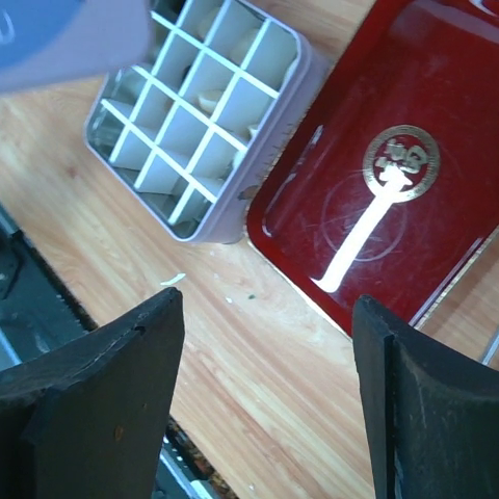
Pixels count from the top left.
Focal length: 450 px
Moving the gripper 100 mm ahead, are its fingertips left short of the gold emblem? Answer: yep
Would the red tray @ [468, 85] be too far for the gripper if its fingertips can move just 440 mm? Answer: nope
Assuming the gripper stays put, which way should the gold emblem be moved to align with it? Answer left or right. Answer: left
